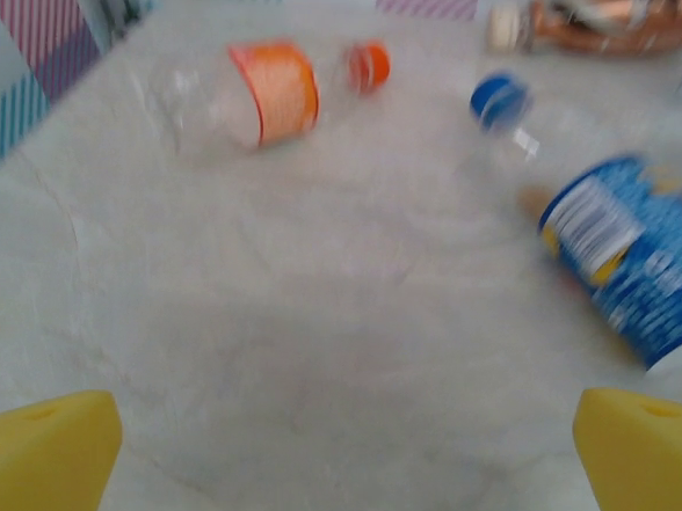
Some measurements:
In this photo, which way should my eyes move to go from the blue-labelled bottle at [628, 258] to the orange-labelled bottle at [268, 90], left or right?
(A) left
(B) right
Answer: (A) left
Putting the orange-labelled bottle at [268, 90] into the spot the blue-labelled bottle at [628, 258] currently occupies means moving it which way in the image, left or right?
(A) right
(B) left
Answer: (A) right
